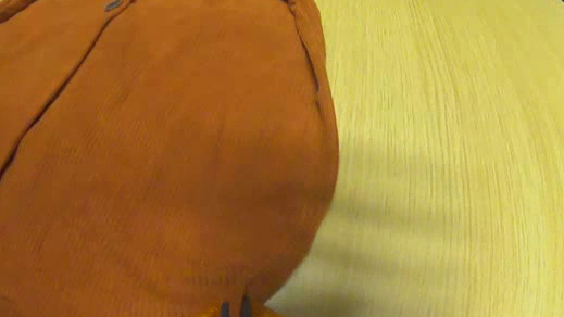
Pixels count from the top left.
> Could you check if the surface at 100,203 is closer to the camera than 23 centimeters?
yep
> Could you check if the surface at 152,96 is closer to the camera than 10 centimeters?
nope
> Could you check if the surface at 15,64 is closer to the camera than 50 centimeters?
yep
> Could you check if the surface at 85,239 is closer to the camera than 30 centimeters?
yep
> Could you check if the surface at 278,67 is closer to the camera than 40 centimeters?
yep
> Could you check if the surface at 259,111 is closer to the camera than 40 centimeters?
yep
